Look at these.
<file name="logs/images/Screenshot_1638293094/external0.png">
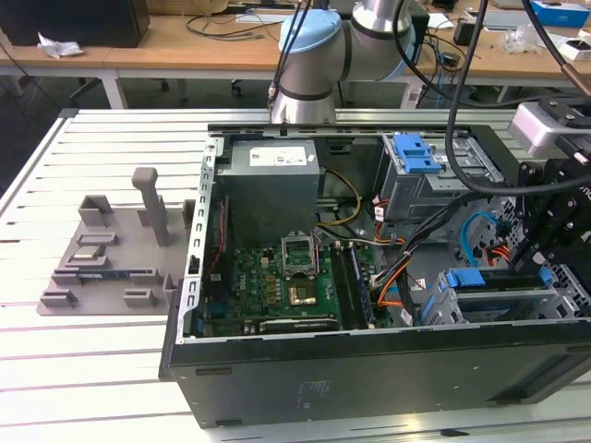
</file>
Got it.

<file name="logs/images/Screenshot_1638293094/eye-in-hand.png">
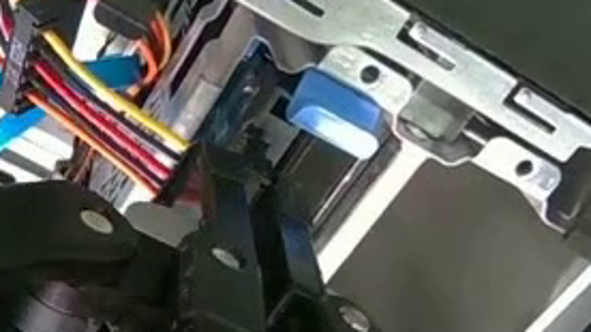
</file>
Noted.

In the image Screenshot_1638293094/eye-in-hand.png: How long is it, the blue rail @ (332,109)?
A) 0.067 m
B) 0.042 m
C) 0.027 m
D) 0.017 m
D) 0.017 m
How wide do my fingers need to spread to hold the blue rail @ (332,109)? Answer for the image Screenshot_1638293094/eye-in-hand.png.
0.010 m
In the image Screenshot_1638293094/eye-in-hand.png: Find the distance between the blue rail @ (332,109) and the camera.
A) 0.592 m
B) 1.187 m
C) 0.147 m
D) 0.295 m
C) 0.147 m
